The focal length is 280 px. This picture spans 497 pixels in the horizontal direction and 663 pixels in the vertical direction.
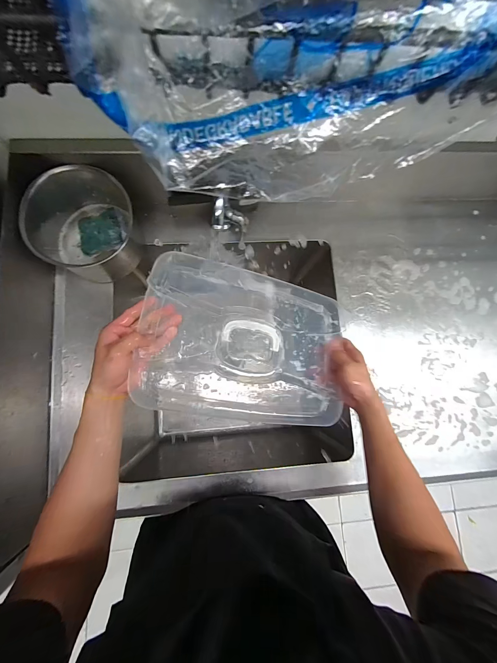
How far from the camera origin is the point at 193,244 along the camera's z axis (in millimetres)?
678

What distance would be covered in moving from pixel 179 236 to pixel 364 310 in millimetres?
477

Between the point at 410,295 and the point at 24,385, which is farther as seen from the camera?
the point at 410,295

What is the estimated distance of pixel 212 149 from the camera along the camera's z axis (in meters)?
0.163

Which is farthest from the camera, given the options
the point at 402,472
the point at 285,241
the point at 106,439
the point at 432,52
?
the point at 285,241

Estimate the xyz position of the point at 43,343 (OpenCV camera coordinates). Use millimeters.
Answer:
(-399, 22, 536)

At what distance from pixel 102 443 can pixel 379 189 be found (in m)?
0.789

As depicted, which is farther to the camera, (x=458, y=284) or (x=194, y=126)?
(x=458, y=284)

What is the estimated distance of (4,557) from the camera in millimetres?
434

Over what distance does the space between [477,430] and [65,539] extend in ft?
2.657

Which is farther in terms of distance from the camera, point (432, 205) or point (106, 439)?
point (432, 205)

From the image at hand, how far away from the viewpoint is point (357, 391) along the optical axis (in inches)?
20.30

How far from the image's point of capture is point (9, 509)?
1.444 feet

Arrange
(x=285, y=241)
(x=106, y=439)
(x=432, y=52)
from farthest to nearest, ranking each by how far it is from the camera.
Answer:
(x=285, y=241)
(x=106, y=439)
(x=432, y=52)

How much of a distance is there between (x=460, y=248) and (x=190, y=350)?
28.19 inches

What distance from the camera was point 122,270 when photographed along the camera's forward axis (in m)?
0.610

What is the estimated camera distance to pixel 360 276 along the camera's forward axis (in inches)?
26.19

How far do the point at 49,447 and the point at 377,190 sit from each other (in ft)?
3.028

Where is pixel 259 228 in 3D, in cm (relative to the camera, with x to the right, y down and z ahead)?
(2.7, -24.9, 66.9)

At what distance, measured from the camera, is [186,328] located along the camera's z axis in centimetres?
48.2

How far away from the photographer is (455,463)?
61.0 centimetres

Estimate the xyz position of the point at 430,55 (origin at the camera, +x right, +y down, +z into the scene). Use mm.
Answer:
(97, -147, 147)

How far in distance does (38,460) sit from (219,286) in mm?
458
